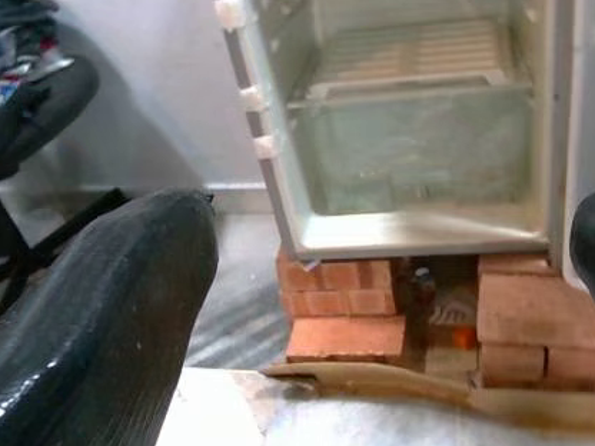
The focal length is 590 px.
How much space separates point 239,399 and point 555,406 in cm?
51.5

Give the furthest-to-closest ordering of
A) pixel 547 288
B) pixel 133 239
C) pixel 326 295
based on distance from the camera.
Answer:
pixel 326 295, pixel 547 288, pixel 133 239

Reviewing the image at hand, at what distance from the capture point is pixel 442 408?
923mm

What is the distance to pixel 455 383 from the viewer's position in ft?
2.929

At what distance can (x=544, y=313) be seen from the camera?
79.8 cm

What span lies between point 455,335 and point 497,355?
173mm

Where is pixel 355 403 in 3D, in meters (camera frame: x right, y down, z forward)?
(0.096, 0.295, 0.972)

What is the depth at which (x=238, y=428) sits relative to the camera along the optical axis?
993mm

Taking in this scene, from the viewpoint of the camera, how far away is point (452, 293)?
109.2cm

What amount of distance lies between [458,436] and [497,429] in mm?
59

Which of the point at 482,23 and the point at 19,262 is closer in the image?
the point at 482,23

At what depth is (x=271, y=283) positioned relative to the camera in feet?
4.127

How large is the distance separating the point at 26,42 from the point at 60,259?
1.240m

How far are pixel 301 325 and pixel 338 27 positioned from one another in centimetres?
53.6

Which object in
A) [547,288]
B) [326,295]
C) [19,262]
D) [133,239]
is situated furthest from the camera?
[19,262]

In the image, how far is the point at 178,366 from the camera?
0.292ft

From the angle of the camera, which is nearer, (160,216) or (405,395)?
(160,216)

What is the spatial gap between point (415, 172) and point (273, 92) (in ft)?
0.851

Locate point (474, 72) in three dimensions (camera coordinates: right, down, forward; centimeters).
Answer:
(25.2, -21.6, 80.5)

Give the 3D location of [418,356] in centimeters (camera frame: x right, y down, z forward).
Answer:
(20.7, 22.9, 100.0)

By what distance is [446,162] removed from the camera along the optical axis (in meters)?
0.896

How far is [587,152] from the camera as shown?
23.93 inches

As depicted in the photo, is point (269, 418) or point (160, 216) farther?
point (269, 418)
